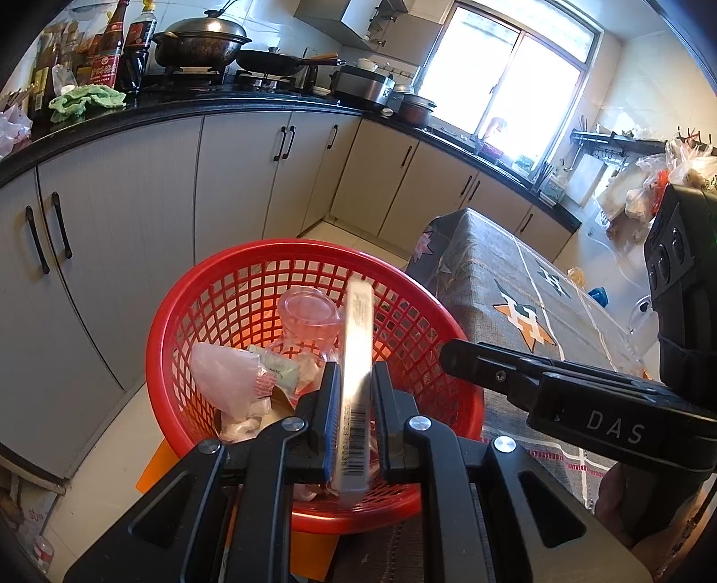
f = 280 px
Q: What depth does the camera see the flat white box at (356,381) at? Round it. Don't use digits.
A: eleven centimetres
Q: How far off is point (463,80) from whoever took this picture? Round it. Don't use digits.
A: one hundred forty-six centimetres
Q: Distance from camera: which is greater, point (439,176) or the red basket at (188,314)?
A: point (439,176)
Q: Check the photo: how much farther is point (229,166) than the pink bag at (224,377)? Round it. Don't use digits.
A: forty-nine centimetres
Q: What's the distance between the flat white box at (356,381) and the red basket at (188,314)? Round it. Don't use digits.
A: twelve centimetres
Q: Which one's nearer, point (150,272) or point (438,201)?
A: point (150,272)
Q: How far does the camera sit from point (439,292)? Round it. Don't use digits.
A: thirty-seven centimetres
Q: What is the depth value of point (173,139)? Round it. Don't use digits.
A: forty-one centimetres
